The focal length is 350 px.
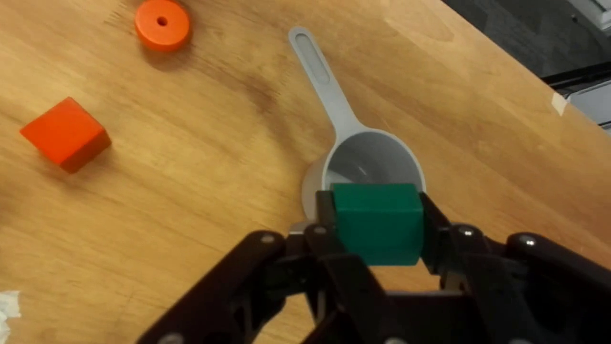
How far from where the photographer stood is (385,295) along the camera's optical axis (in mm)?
88

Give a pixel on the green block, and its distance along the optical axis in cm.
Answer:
[380,229], 15.1 cm

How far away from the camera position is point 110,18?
25.3 cm

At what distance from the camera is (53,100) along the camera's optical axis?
0.231 m

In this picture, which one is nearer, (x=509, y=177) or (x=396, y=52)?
(x=396, y=52)

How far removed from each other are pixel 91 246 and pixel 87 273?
0.67 inches

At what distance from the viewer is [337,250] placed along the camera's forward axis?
4.38 inches

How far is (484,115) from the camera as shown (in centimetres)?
38.6

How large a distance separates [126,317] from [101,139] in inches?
4.55

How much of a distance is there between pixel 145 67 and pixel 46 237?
0.131 meters

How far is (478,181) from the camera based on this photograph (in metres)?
0.366

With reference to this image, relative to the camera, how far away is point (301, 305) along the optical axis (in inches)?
10.71

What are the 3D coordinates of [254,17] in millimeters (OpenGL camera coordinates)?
(-45, 132, -297)

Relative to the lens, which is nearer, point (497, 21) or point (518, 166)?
point (518, 166)

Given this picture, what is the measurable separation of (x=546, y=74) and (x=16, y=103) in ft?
6.697

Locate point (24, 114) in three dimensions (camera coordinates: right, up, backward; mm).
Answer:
(-180, 38, -224)

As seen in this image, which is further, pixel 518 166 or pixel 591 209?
pixel 591 209

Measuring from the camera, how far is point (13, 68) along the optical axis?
225 millimetres
